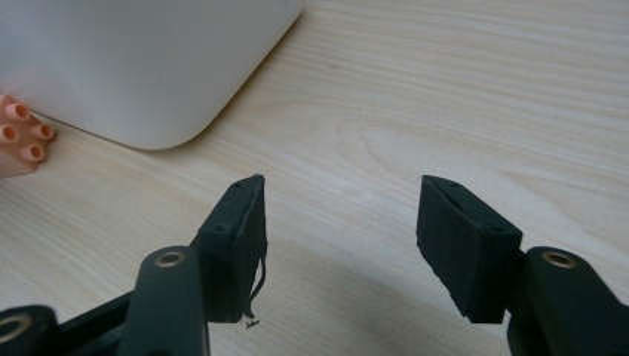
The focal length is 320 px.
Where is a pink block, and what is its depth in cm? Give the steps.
Position in the image: (18, 146)
Opposite edges: (27, 107), (27, 172)
Apparent span = 172 - 107 = 65 px
Real span ≈ 3.7 cm
Distance from the camera = focal length · real span / apparent span = 320 · 3.7 / 65 = 18.2 cm
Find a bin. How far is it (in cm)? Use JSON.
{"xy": [149, 67], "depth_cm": 13.3}
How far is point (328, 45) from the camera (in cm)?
21.2
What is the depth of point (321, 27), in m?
0.224
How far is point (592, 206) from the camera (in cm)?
13.3
